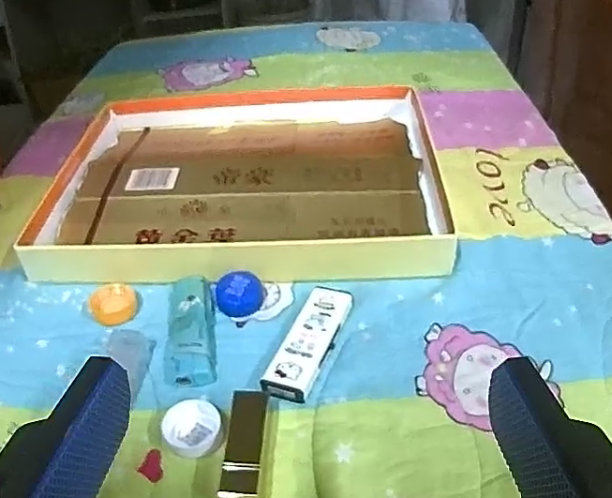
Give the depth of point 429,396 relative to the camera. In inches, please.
The range from the camera to point 429,396 is 11.7 inches.

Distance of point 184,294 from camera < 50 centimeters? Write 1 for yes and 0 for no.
1

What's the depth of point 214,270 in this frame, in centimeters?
The depth of point 214,270 is 37.2 centimeters.

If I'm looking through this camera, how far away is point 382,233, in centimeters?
Looking through the camera, point 382,233 is about 40.7 centimeters away.

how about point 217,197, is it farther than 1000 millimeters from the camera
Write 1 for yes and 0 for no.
0

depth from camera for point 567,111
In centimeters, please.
Measured from the camera, point 567,111 is 109.4 centimeters away.

